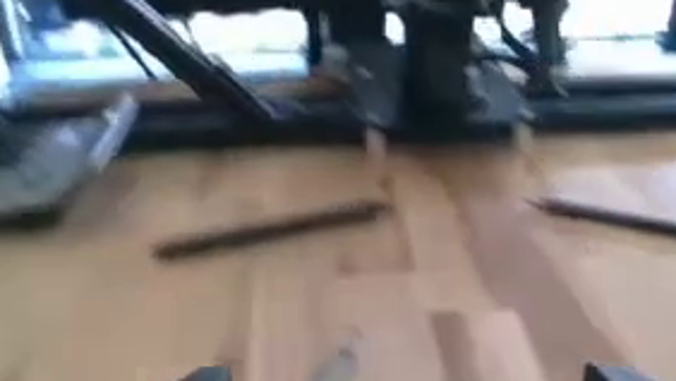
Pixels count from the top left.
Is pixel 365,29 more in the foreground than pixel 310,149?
No.
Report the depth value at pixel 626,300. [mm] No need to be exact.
383 mm.
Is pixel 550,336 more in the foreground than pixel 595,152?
Yes.
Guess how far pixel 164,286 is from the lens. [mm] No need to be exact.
405 mm.
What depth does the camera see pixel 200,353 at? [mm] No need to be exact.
353 mm.
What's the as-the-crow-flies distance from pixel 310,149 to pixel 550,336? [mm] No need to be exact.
259 mm.
